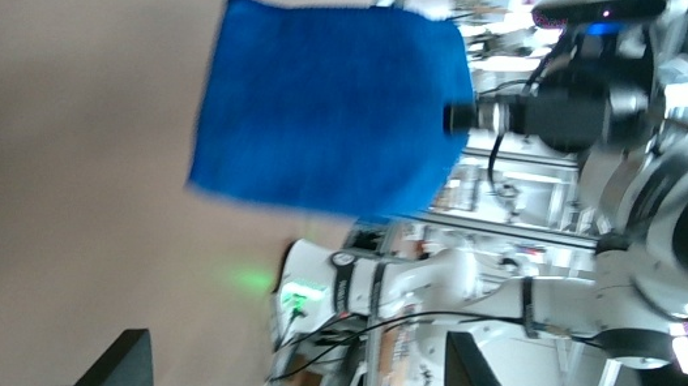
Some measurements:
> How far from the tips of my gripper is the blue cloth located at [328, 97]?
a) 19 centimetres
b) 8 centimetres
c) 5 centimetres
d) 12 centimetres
a
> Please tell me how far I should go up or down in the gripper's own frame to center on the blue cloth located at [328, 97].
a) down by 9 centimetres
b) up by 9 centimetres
b
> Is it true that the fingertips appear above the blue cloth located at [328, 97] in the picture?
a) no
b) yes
a
